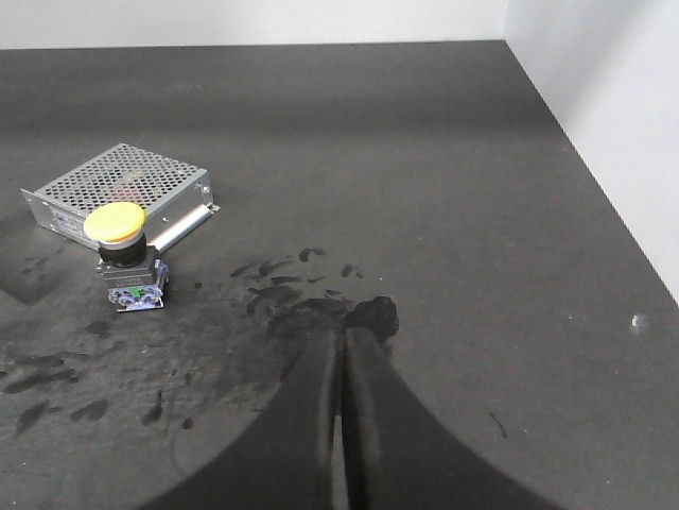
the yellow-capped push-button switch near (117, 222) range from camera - 34.2 centimetres
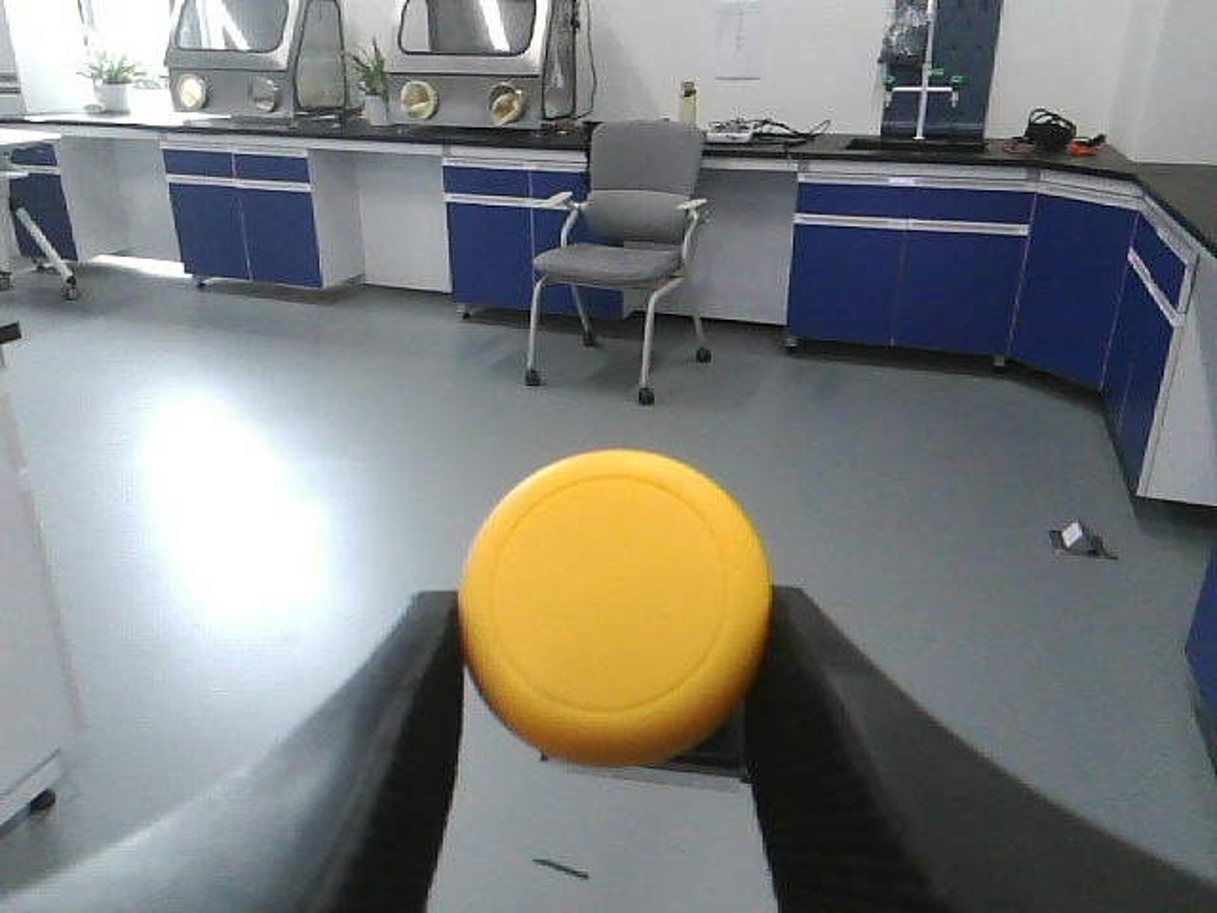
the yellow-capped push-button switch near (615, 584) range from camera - 11.3 centimetres
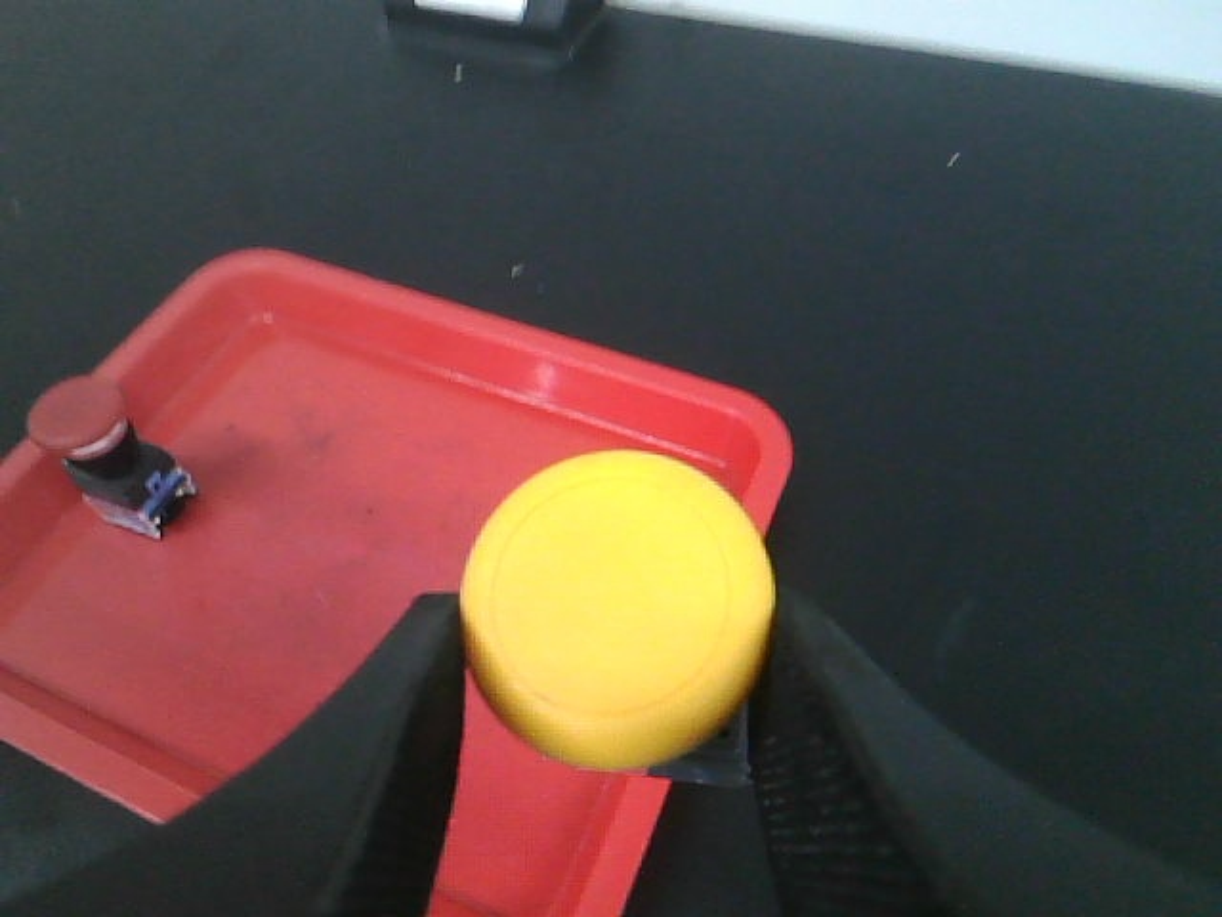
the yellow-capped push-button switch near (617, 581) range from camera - 11.2 centimetres
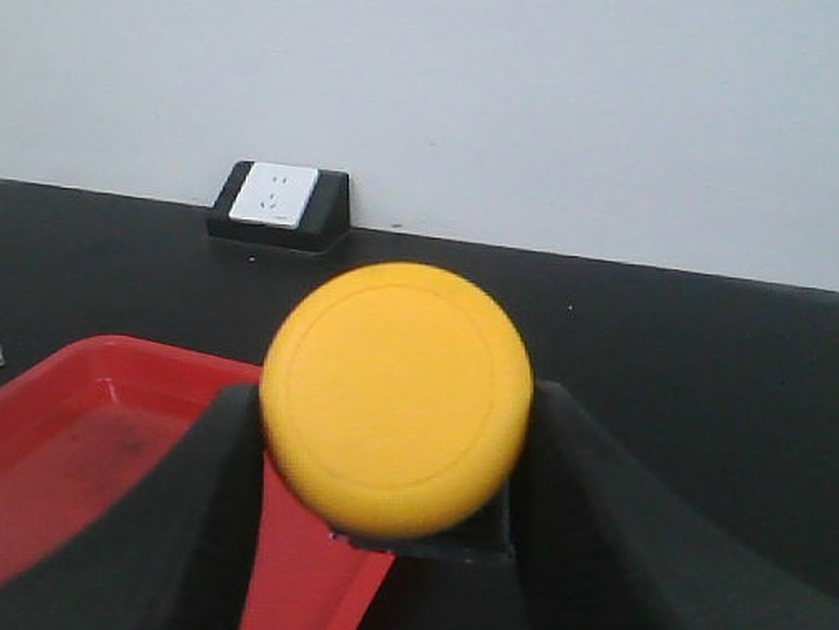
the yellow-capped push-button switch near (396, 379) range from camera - 10.9 centimetres
